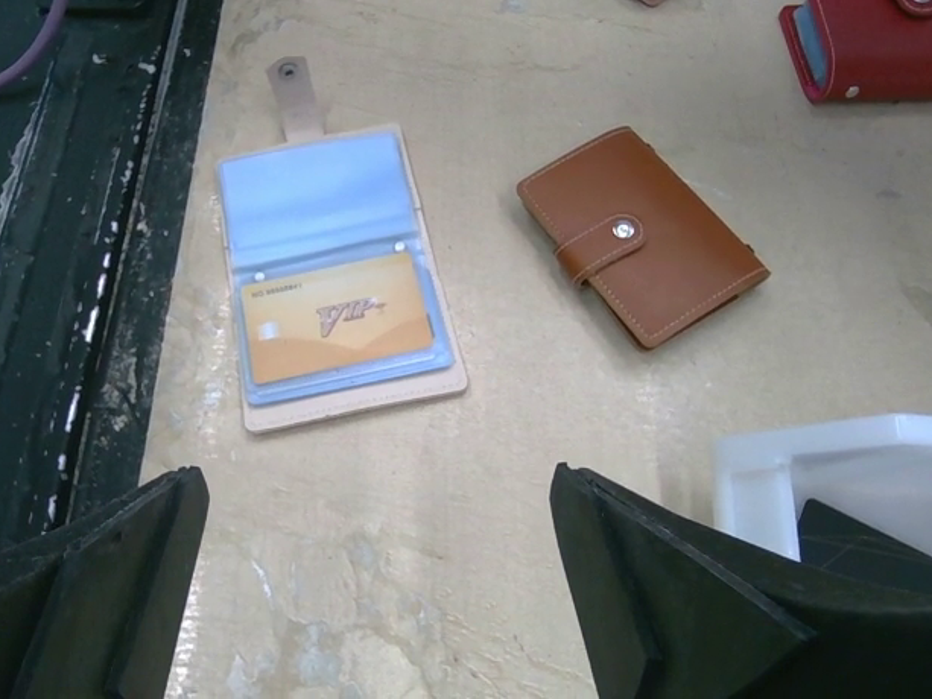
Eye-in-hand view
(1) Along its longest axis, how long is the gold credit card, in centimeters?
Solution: Best guess, 8.6 centimetres.
